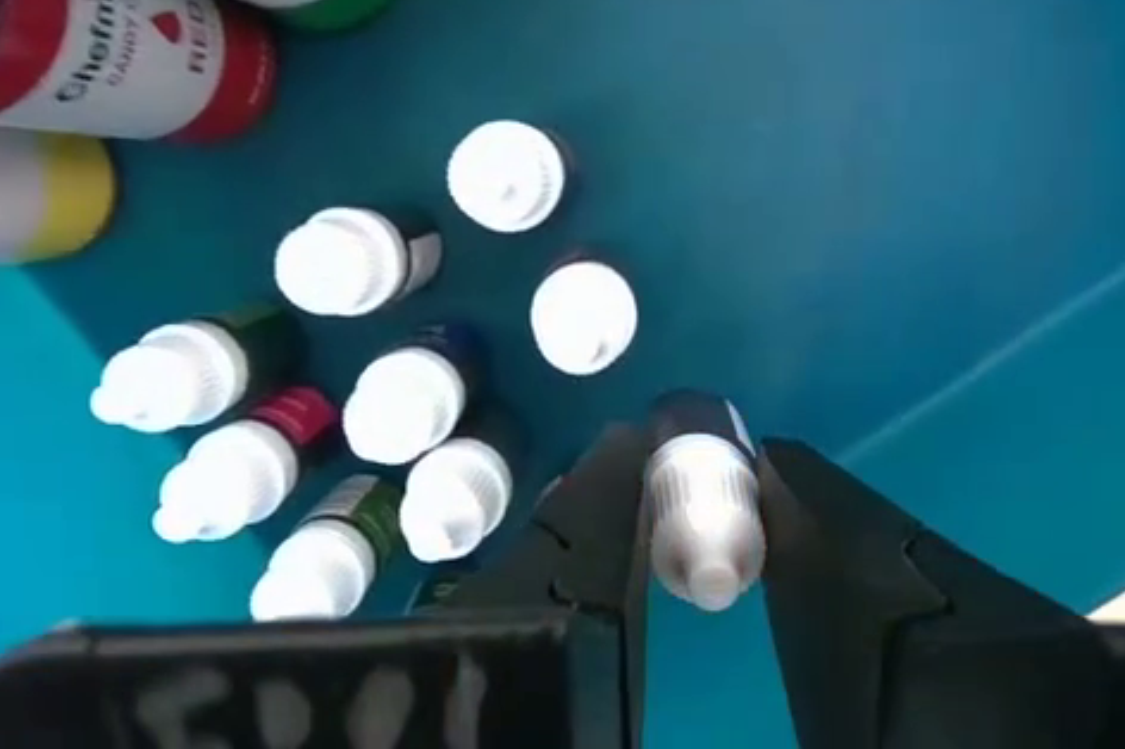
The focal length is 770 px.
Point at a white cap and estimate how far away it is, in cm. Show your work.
Position in the image: (504, 163)
Endpoints: (456, 151), (559, 202)
Size in pixels = √((559 - 456)² + (202 - 151)²) = 115 px
Physical size ≈ 1.9 cm
Distance = focal length × physical size / size in pixels = 770 × 1.9 / 115 = 12.7 cm
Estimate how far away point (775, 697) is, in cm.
12.5
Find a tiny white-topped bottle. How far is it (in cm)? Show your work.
Position in the image: (230, 485)
Endpoints: (208, 434), (279, 504)
Size in pixels = √((279 - 208)² + (504 - 434)²) = 100 px
Physical size ≈ 1.7 cm
Distance = focal length × physical size / size in pixels = 770 × 1.7 / 100 = 13.1 cm
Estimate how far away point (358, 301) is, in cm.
12.4
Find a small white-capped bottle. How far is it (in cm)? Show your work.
Position in the image: (356, 258)
Endpoints: (358, 208), (358, 316)
Size in pixels = 316 - 208 = 108 px
Physical size ≈ 1.8 cm
Distance = focal length × physical size / size in pixels = 770 × 1.8 / 108 = 12.8 cm
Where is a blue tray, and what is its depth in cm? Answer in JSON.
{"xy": [976, 125], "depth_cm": 15.7}
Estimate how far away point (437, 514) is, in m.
0.128
